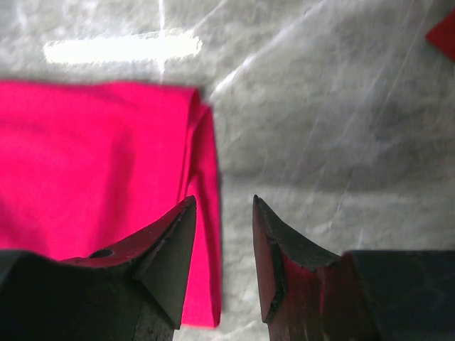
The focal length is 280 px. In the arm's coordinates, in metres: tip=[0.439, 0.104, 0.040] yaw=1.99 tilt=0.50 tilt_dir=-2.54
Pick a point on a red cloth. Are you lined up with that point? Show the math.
Red cloth: at (100, 158)
Where the gripper would land: (229, 183)
Offset right in the image ≈ -0.076 m
Offset up in the image ≈ 0.018 m
Image right, in the arm's axes = (cos(yaw), sin(yaw)) = (cos(1.99), sin(1.99)) = (-0.407, 0.913)
Image up, in the arm's axes = (-sin(yaw), cos(yaw)) = (-0.913, -0.407)
Move = offset right × image right + offset up × image up = -0.076 × (-0.407, 0.913) + 0.018 × (-0.913, -0.407) = (0.014, -0.077) m
Target = tip + move = (0.439, 0.104) + (0.014, -0.077) = (0.453, 0.027) m
Distance to move = √(0.014² + (-0.077)²) = 0.078 m
Lined up (within 0.02 m)? 0.078 ≥ 0.02, so no
